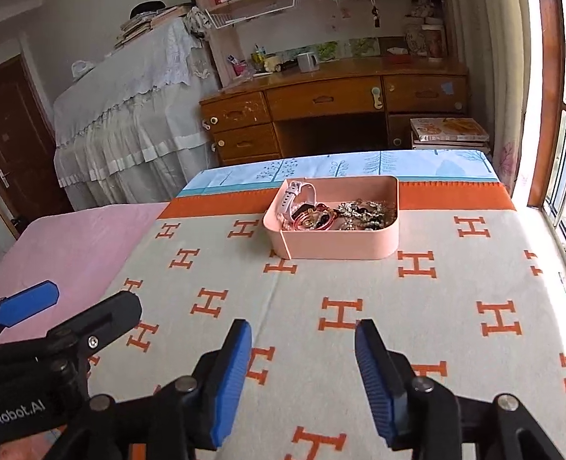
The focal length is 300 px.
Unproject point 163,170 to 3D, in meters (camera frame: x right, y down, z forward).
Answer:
(-0.647, -0.328, 1.506)

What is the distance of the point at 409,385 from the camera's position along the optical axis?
0.07 meters

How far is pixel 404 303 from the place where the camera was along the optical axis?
29.3cm

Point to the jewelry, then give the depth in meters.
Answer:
(350,213), 0.398 meters

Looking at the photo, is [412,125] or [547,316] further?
[412,125]

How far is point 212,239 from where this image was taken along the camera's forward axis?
0.49 metres

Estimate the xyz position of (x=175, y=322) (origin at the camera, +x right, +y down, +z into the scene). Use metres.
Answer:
(-0.143, 0.119, 0.361)

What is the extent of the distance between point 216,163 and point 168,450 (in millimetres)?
1638

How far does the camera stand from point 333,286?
34.1cm

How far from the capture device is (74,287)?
28.95 inches

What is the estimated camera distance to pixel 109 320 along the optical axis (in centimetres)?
11.3

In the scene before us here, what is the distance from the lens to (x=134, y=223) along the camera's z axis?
90.6cm

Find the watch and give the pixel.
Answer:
(296,198)

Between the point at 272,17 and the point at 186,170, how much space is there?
994 mm

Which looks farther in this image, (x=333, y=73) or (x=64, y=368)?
(x=333, y=73)

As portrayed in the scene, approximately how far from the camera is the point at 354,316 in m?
0.30

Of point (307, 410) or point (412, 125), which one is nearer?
point (307, 410)

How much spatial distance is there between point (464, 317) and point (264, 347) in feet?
0.70

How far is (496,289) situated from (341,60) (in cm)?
143.9
